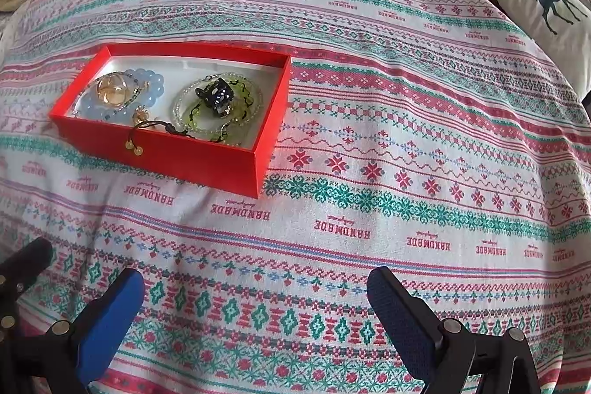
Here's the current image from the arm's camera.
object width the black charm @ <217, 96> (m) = 0.020
